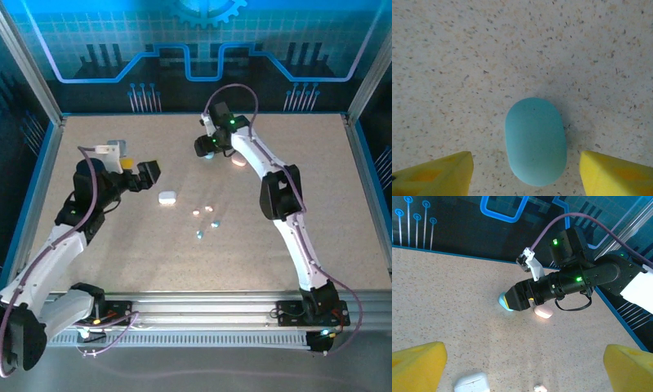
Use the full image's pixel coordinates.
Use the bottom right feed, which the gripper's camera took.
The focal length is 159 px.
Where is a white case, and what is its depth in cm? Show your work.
Position in the image: (471, 383)
Edge pixels: (456, 382), (488, 382)
Span in pixels = 488 − 456 = 32 px
Actual span ≈ 5.5 cm
Distance from the camera = focal length × actual span / span in pixels = 159 × 5.5 / 32 = 27.3 cm
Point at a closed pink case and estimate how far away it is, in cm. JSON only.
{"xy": [543, 312], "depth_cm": 48.4}
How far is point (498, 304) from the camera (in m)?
0.46
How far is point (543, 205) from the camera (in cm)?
51.7
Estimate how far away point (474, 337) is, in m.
0.36
